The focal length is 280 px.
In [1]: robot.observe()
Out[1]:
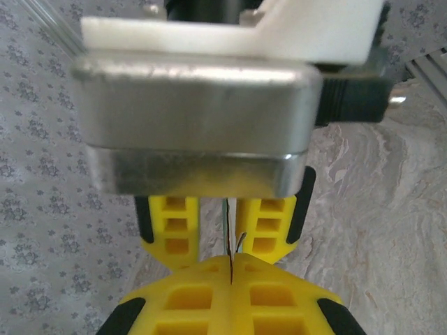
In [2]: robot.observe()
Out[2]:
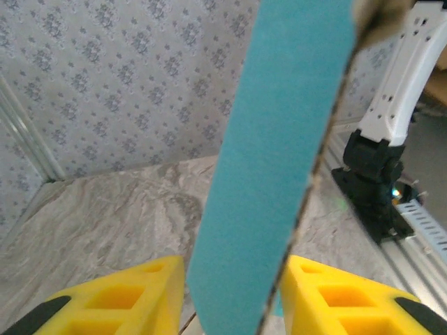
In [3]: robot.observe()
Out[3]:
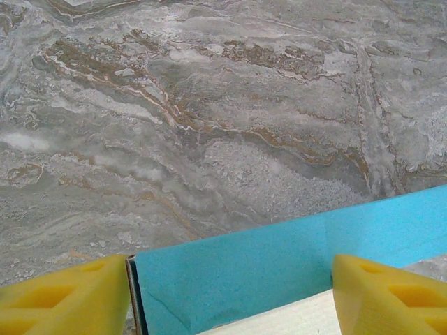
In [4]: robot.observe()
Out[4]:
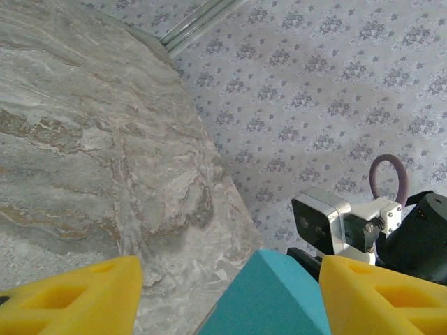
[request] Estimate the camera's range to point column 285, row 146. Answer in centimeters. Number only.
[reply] 69.3
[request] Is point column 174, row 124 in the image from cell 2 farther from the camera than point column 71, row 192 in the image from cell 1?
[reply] yes
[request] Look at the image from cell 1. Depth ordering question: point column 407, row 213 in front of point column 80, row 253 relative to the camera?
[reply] yes
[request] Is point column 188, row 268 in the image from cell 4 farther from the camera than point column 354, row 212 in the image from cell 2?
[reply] no
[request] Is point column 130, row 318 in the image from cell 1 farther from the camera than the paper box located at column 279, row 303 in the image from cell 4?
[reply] no
